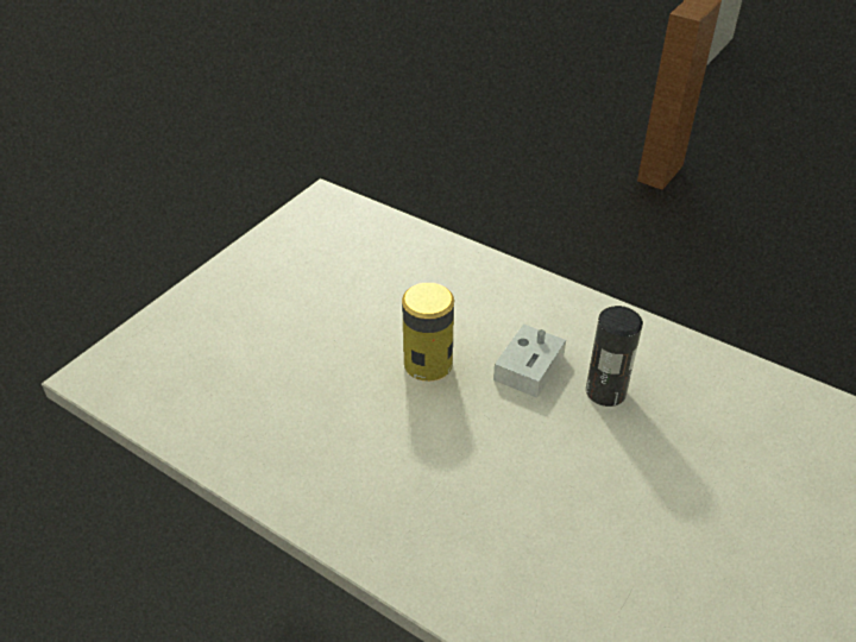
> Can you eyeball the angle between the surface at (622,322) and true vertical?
Approx. 90 deg.
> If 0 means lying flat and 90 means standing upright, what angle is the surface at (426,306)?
Approx. 0 deg.
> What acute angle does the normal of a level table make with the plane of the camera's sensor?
Approx. 43 deg.
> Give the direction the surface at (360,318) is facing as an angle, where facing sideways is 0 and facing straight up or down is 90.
Approx. 90 deg.
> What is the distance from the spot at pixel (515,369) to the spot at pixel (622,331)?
Approx. 16.0 cm.
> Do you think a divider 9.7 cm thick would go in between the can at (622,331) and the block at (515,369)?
No.
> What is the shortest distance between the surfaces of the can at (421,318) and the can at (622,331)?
Approx. 17.7 cm.
